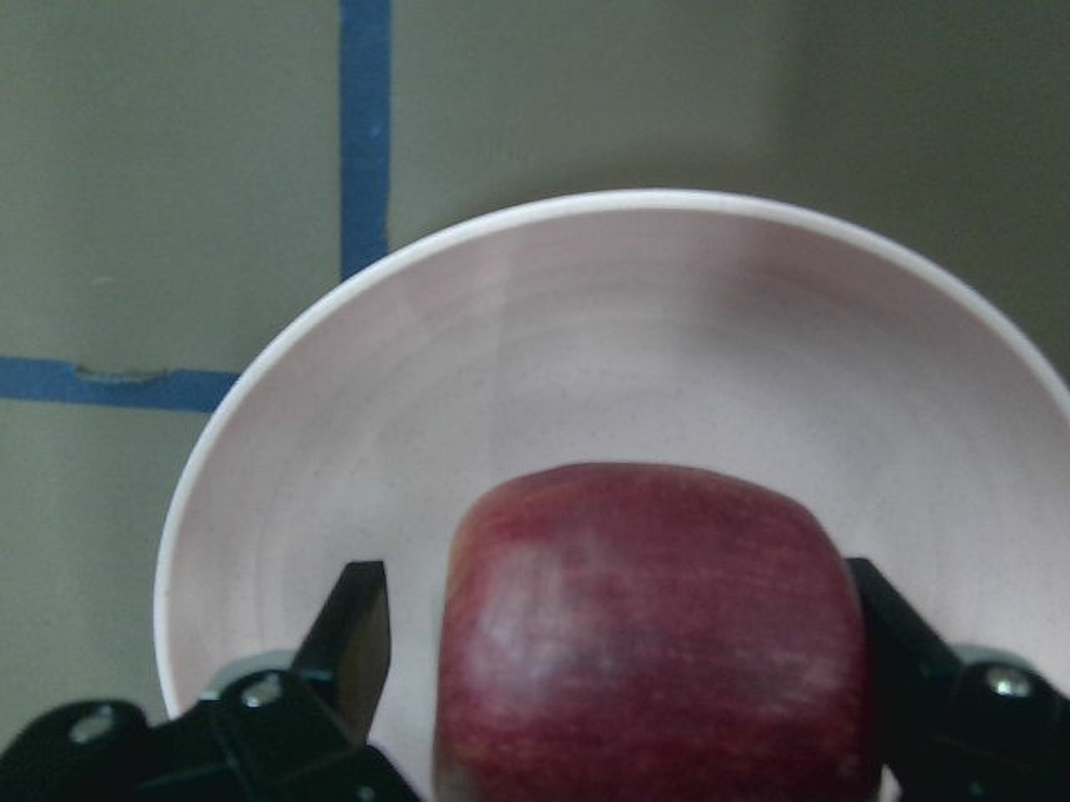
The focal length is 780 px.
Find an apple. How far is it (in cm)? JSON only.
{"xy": [656, 635], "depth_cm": 10.6}
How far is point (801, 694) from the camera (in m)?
0.10
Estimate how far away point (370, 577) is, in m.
0.14
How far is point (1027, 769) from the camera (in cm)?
8.3
